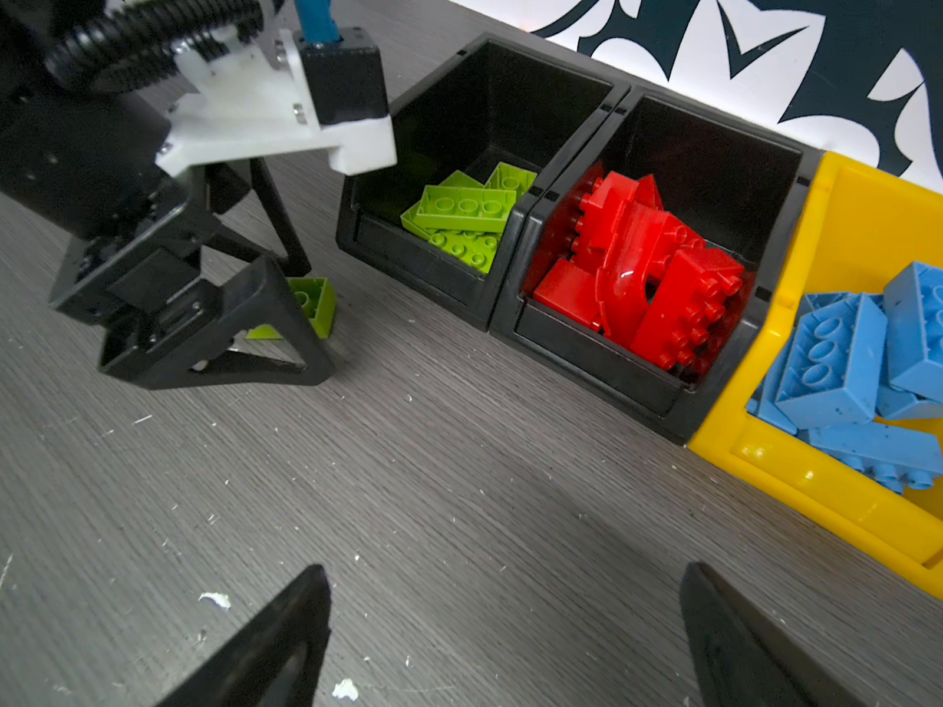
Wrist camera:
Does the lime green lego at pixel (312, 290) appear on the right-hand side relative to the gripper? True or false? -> False
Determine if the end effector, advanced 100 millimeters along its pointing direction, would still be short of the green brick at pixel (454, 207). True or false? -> True
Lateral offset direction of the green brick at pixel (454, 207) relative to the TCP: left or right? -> left
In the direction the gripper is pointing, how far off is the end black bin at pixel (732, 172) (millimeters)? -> 220
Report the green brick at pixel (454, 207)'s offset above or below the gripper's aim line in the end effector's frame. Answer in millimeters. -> 53 up
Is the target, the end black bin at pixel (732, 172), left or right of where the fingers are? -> right
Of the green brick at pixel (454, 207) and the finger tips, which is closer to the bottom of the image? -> The finger tips
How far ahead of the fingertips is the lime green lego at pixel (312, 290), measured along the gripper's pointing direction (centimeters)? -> 19.1
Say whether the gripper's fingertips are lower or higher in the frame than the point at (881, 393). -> Lower
